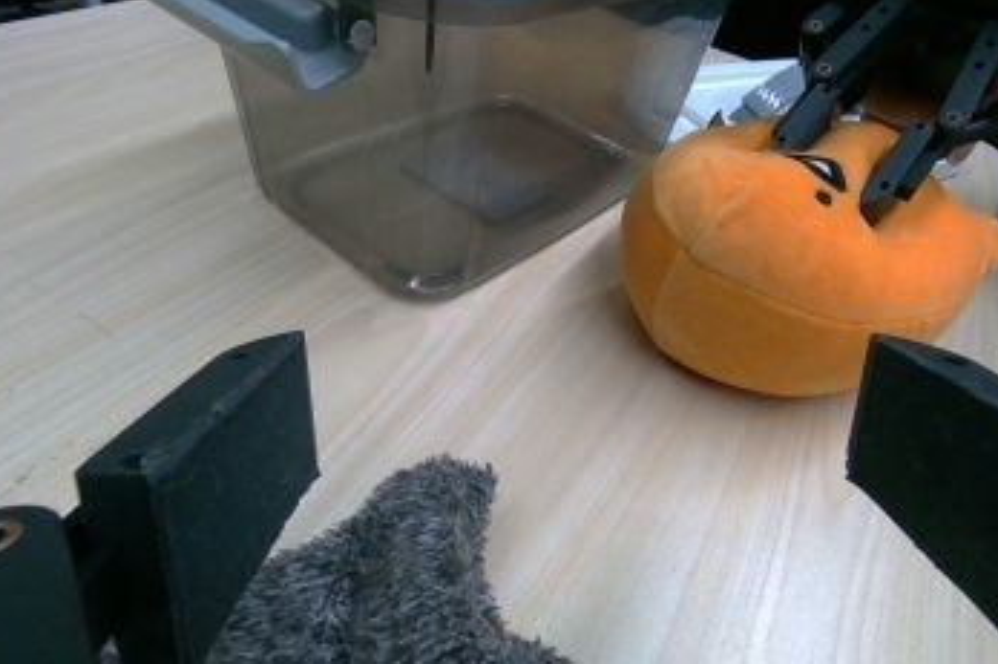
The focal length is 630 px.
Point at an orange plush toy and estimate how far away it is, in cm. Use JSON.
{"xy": [766, 280], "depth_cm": 20.6}
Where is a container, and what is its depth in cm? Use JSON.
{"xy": [461, 102], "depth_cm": 19.8}
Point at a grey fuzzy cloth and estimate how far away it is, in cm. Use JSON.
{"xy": [375, 596], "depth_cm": 14.3}
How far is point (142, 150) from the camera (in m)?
0.311
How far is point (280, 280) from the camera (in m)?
0.259
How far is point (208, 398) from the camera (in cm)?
7.3
